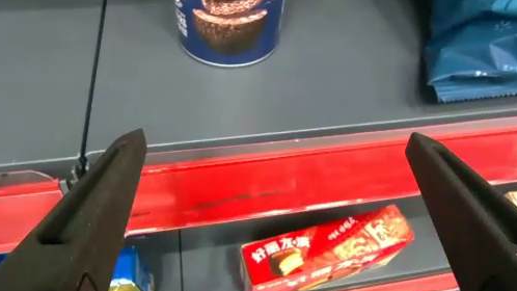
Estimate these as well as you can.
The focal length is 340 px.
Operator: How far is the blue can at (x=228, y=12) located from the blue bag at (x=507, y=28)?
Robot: Around 15.0cm
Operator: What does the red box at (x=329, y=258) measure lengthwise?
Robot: Around 23.8cm
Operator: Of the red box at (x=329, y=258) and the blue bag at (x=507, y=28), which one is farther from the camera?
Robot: The red box
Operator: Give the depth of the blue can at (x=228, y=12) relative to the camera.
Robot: Around 19.0cm
